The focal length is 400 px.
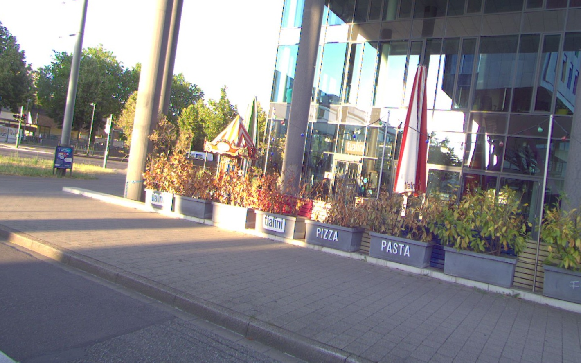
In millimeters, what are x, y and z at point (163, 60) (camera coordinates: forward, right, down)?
(12101, -3624, -3362)

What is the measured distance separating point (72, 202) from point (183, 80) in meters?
71.8

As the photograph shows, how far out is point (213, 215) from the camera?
369 inches

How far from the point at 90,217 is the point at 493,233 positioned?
7.46 m

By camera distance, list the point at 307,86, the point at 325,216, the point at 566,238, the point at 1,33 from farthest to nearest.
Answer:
the point at 1,33 → the point at 307,86 → the point at 325,216 → the point at 566,238

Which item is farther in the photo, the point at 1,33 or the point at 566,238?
the point at 1,33

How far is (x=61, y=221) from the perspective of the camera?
7.81 meters

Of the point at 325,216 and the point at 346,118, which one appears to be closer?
the point at 325,216

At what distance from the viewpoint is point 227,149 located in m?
11.6

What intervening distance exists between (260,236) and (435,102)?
9.77 meters

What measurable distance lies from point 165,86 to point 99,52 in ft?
216

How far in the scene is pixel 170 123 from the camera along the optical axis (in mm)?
12325

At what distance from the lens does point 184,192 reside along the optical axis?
9714mm

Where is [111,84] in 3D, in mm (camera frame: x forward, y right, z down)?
(68154, -28435, -15076)

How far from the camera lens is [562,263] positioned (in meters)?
5.56

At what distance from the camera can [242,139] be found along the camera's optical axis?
1203cm

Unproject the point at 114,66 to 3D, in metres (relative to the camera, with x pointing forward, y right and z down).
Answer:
(73.59, -30.34, -19.19)

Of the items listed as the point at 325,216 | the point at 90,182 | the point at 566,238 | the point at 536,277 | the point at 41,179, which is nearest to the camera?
the point at 566,238

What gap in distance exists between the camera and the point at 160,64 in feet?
39.3

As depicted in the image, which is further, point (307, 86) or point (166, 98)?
point (166, 98)

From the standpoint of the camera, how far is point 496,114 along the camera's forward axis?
13.6 meters

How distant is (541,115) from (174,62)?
12.5 m

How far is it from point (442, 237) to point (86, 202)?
8.93 m
